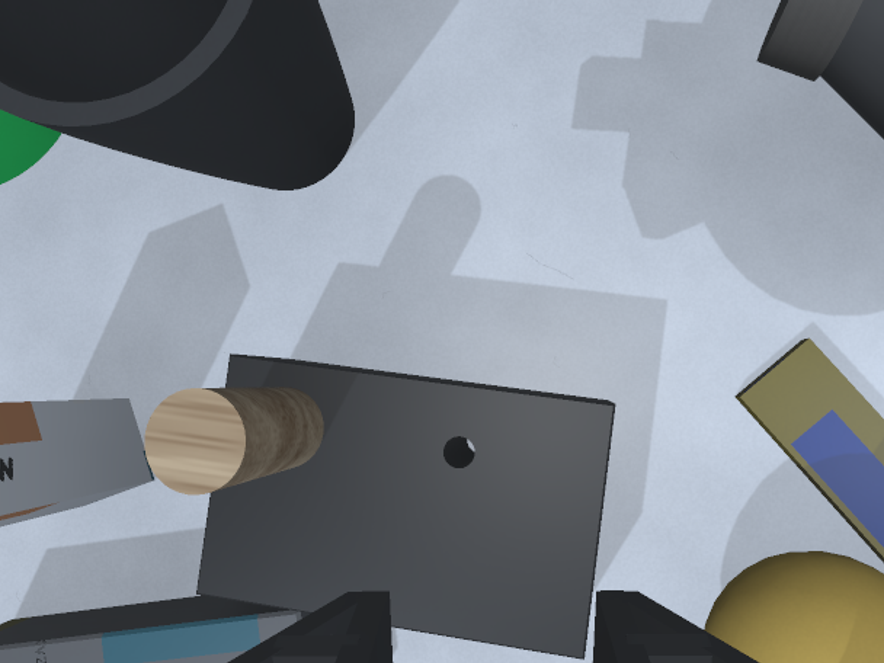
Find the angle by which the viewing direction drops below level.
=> 79°
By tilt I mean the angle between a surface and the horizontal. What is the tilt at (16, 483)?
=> 90°
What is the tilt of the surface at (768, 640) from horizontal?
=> 50°
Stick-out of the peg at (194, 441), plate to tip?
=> 3.6 centimeters
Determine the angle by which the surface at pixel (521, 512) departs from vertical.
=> 90°
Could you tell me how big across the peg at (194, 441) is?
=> 1.7 centimeters
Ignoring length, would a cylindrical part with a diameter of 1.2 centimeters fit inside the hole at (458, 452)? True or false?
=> false
